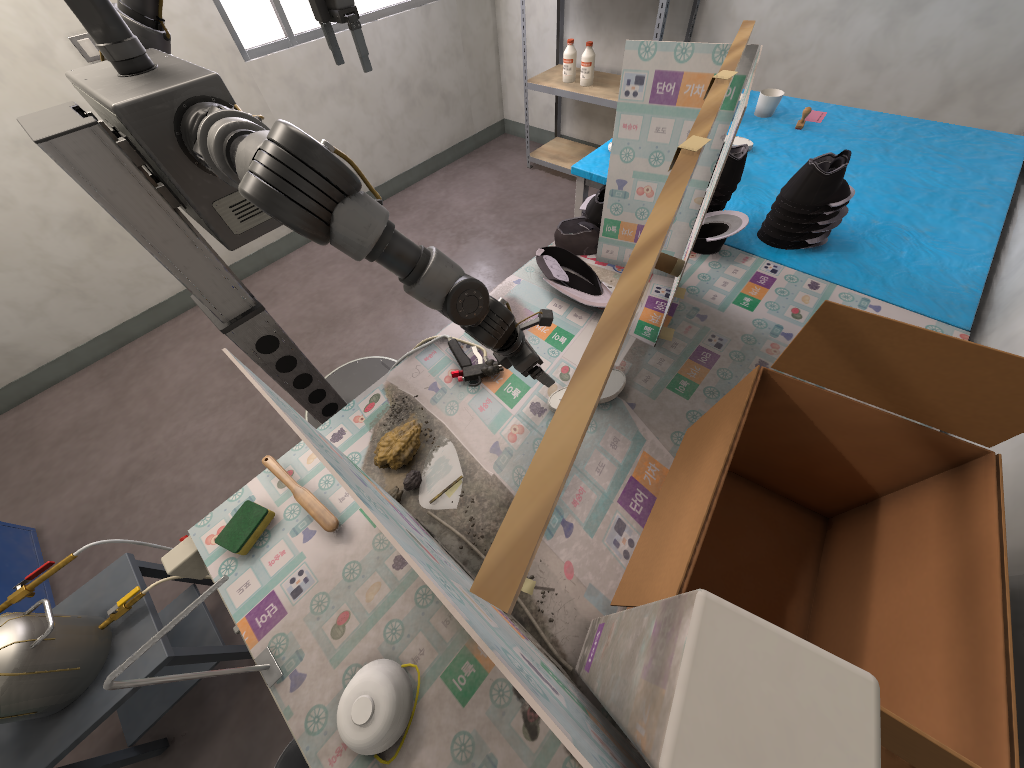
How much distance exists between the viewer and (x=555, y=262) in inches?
45.38

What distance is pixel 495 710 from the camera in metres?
0.59

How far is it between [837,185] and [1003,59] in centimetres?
156.5

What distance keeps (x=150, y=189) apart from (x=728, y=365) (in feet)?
4.37

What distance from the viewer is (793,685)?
173 millimetres

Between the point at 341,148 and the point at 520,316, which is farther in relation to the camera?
the point at 341,148

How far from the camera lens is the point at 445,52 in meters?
2.76

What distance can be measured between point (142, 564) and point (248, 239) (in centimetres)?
110.6

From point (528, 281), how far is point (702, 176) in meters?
0.54

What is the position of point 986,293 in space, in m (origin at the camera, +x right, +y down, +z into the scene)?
(1.364, -0.260, 1.038)

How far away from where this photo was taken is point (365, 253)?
1.492 feet

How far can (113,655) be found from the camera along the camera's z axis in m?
0.95

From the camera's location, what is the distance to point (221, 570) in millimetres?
746

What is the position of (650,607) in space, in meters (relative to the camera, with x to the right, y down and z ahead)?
(0.108, 0.174, 0.281)

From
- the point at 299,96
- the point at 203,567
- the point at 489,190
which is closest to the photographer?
the point at 203,567

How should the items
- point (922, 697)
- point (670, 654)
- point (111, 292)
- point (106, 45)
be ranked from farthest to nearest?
1. point (111, 292)
2. point (106, 45)
3. point (922, 697)
4. point (670, 654)

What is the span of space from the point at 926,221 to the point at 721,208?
26.95 inches

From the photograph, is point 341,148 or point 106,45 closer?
point 106,45

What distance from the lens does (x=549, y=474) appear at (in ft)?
0.72

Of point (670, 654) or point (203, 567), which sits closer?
point (670, 654)

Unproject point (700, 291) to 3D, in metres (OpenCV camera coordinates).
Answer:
(0.572, -0.281, 1.097)

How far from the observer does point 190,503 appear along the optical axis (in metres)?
1.62

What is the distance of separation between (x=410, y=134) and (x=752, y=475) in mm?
3327
